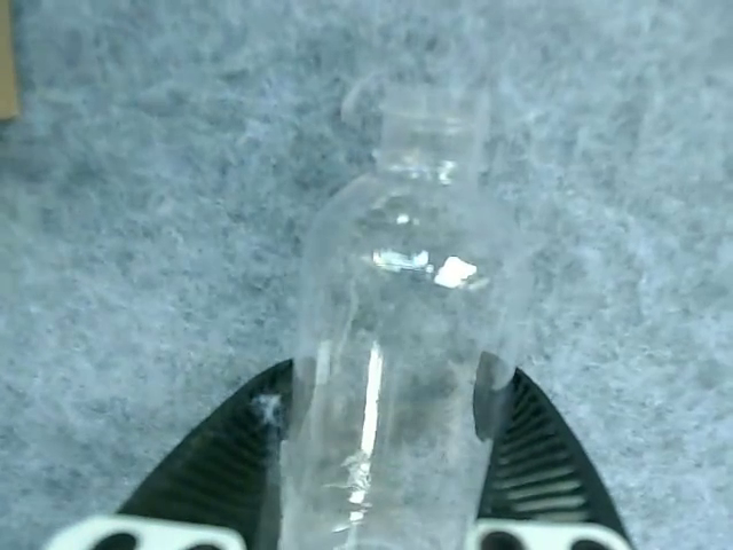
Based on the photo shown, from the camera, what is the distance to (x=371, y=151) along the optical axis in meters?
0.104

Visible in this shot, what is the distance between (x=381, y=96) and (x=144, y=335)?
3.09 inches

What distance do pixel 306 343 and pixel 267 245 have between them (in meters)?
0.024

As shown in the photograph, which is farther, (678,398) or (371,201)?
(678,398)

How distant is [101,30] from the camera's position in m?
0.097

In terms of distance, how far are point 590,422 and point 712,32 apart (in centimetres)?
9.0

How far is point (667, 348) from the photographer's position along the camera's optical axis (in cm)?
12.1

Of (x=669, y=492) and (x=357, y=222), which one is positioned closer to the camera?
(x=357, y=222)

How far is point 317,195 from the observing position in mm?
109

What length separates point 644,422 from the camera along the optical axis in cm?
13.0

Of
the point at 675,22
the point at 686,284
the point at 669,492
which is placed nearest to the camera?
the point at 675,22

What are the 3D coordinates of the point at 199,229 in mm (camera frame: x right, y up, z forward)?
(-39, 10, 113)

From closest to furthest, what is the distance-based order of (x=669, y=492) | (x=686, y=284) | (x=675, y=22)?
(x=675, y=22), (x=686, y=284), (x=669, y=492)

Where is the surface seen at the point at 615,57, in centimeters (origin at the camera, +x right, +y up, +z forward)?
(4.4, 4.1, 9.6)

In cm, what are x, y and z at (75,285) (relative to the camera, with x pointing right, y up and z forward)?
(-7.0, -0.2, 11.9)

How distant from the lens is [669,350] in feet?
0.399

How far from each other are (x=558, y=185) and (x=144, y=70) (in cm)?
8.5

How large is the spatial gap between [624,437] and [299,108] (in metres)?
0.112

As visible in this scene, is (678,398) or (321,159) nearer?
(321,159)

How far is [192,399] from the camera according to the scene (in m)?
0.132

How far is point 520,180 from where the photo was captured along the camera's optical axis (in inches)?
4.18

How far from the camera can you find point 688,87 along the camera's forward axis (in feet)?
0.322

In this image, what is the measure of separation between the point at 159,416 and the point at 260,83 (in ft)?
0.289
